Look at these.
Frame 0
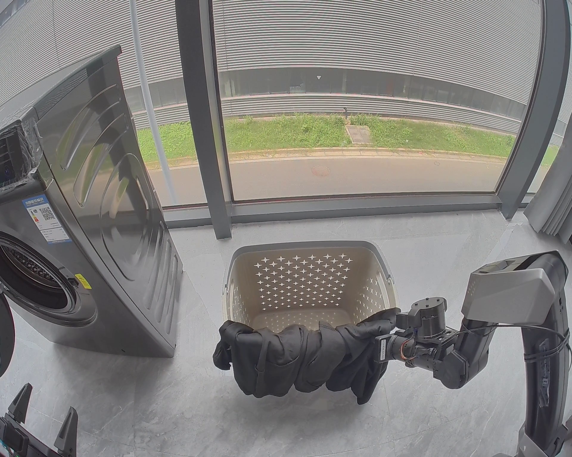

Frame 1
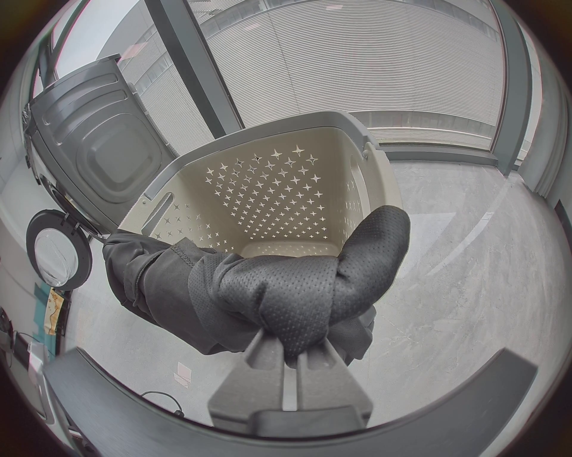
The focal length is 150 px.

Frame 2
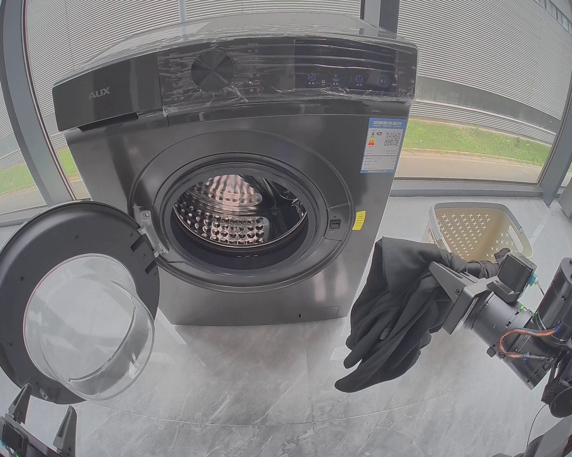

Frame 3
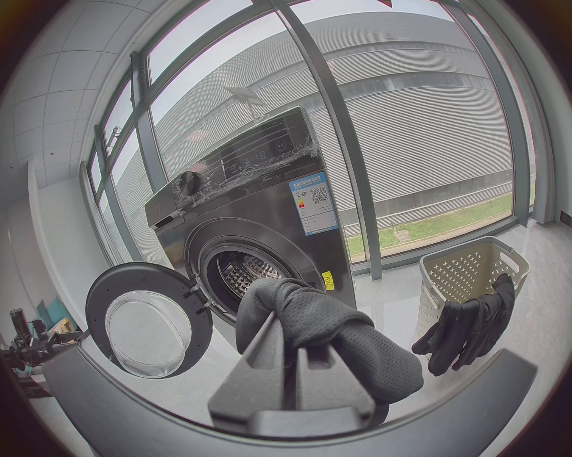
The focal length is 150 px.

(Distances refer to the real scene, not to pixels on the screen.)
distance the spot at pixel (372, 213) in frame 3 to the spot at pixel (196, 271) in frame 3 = 824 millimetres
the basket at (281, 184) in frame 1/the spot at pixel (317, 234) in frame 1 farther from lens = the spot at pixel (317, 234) in frame 1
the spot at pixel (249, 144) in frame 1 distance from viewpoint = 255 millimetres
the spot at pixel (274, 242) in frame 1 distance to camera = 488 millimetres
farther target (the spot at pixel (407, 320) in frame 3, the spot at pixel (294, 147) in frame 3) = the spot at pixel (407, 320) in frame 3
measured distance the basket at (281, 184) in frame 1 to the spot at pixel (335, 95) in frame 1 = 528 millimetres
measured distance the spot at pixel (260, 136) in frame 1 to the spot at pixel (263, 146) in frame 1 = 17 millimetres
